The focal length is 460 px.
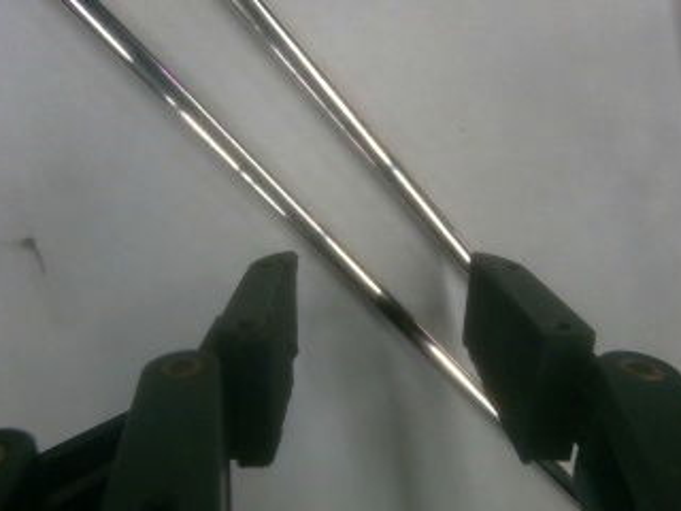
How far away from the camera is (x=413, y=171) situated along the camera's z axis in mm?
120

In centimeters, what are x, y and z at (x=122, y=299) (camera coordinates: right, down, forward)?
(-5.4, 1.1, 11.5)

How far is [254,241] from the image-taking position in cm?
11.7

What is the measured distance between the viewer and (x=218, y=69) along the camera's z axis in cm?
11.5

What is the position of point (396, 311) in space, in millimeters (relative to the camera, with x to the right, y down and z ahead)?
(15, 15, 120)

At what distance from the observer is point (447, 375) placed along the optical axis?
4.80 inches

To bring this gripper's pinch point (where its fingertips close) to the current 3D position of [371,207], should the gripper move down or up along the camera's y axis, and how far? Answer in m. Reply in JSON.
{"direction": "up", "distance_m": 0.019}

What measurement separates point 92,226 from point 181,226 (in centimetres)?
2.2

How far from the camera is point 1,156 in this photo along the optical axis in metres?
0.11

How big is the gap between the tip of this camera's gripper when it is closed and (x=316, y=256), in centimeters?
1.7

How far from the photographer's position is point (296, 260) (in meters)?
0.12

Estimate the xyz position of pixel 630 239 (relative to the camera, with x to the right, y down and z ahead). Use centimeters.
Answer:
(7.9, -0.4, 12.5)

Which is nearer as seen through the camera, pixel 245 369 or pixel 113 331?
pixel 245 369

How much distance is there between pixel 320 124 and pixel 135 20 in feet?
0.17

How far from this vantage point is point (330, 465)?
121 mm

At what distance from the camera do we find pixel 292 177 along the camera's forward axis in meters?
0.12

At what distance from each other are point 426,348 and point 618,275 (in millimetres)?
56

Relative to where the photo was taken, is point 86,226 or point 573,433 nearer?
point 573,433

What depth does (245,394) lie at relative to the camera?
6.9 centimetres

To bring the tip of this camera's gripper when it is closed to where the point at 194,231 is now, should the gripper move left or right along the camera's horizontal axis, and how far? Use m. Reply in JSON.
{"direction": "left", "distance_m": 0.045}

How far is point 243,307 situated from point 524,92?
0.09m

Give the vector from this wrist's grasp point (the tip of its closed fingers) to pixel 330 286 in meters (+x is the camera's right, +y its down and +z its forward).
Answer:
(-0.011, 0.001, 0.007)

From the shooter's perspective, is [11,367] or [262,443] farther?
[11,367]

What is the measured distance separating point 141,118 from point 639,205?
13.2 cm

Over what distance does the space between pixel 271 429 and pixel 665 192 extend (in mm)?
121
